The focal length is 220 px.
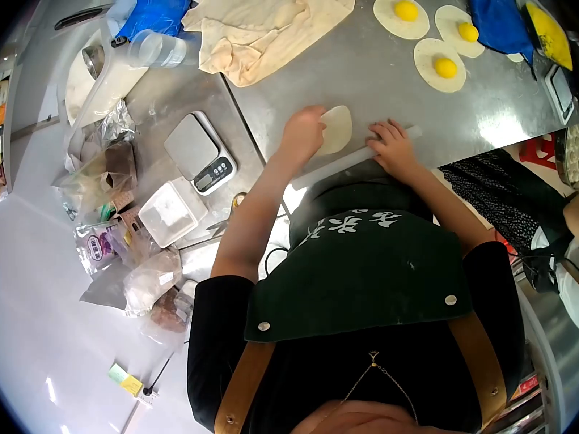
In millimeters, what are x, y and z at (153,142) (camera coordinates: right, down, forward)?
(-421, -231, 568)

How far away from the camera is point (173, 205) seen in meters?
0.65

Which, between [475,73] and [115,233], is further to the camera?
[115,233]

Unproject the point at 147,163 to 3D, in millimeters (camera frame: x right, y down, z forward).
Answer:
(-464, -175, 606)

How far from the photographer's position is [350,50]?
1.199ft

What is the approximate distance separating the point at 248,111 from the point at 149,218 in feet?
1.54

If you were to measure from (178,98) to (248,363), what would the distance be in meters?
0.61

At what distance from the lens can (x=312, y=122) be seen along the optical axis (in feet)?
1.12

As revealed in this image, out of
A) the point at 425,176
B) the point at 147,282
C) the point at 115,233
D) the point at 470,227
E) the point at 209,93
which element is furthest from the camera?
the point at 147,282

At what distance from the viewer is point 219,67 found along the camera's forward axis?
405 millimetres

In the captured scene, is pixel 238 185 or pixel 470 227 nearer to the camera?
pixel 470 227

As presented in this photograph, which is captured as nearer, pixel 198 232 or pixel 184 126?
pixel 184 126

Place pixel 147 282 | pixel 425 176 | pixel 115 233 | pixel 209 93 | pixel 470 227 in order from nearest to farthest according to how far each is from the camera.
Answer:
pixel 470 227 → pixel 425 176 → pixel 209 93 → pixel 115 233 → pixel 147 282

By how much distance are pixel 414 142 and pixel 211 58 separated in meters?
0.49

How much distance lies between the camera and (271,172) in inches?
13.99

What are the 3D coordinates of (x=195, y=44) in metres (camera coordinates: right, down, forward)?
(-0.236, -0.428, 0.391)

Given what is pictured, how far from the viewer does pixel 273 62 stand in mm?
397

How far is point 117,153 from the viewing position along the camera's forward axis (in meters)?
0.50

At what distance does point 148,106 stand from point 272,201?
0.51 m

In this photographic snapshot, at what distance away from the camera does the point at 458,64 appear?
30.3 centimetres

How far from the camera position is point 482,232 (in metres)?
0.28

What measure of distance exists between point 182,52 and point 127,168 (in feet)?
1.23

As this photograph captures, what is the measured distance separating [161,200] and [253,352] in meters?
0.62
